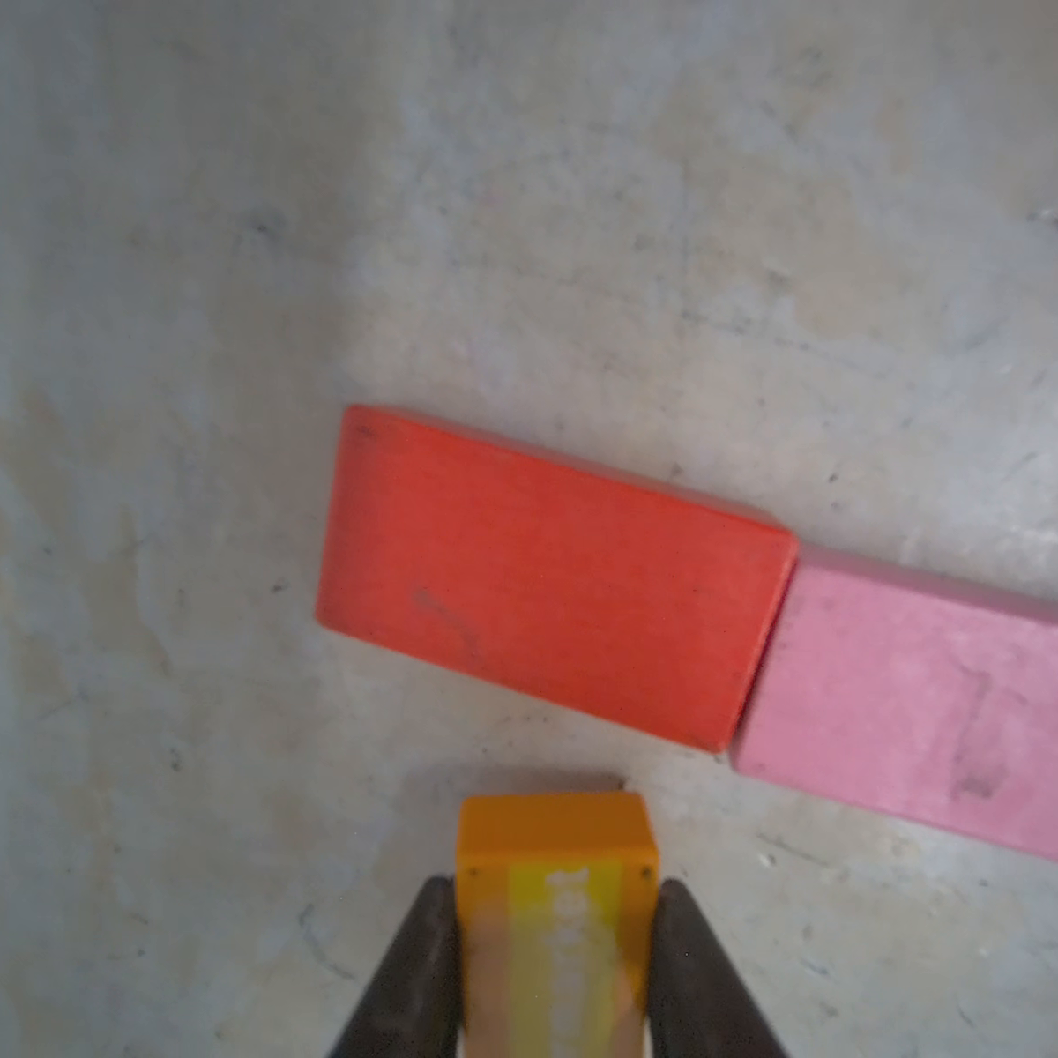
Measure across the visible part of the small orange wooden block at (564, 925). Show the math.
True size ≈ 2.6 cm
Edges: (459, 925), (651, 925)
Size in pixels = 651 - 459 = 192 px
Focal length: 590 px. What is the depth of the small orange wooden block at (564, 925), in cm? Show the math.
Depth = focal length × true size / size in pixels = 590 × 2.6 / 192 = 8.0 cm
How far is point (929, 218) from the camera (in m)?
0.07
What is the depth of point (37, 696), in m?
0.10
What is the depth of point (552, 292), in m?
0.08
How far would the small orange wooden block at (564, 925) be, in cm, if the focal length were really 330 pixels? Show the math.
Depth = focal length × true size / size in pixels = 330 × 2.6 / 192 = 4.5 cm
